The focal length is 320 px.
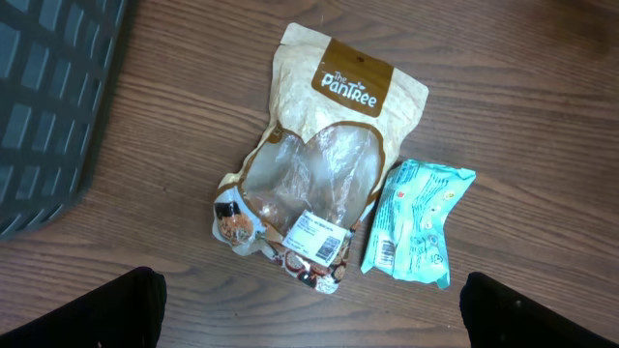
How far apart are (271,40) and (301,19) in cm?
3.7

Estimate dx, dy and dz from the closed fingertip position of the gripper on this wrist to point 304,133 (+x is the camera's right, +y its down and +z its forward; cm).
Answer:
(-0.5, -6.9, 17.9)

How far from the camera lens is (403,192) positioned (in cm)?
28.6

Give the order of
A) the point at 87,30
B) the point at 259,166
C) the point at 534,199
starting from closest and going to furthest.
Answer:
the point at 87,30
the point at 259,166
the point at 534,199

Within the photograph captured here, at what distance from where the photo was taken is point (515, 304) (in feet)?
0.239

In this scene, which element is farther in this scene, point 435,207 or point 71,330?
point 435,207

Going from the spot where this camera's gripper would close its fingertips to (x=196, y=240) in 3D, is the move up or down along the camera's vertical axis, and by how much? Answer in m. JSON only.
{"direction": "down", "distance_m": 0.029}

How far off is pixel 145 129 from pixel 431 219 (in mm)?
285

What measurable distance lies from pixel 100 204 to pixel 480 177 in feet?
1.239

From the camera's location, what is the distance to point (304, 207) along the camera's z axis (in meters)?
0.276

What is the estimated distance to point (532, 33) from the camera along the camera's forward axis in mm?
333

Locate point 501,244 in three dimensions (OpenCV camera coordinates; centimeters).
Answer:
(20.0, 7.3, 32.7)

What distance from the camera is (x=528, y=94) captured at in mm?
331

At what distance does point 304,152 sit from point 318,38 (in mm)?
119

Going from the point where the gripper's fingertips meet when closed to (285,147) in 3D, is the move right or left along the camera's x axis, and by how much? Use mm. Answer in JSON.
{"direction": "left", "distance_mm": 21}

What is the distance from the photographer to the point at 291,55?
0.290 m

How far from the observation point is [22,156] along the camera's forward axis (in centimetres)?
18.6

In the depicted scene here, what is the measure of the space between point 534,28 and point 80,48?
422 mm

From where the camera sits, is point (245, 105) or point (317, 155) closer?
point (317, 155)

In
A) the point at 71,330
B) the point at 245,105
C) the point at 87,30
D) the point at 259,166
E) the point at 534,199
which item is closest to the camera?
the point at 71,330

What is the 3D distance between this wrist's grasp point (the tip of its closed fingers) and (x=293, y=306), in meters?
0.235

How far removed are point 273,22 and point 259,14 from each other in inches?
0.62

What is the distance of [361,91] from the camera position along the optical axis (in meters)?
0.288

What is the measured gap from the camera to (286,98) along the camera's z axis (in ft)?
0.912

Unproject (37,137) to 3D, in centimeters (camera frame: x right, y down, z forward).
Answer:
(-17.1, -2.3, 19.4)

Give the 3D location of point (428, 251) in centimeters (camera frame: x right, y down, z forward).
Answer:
(10.8, 7.0, 28.5)

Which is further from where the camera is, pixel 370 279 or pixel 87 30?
pixel 370 279
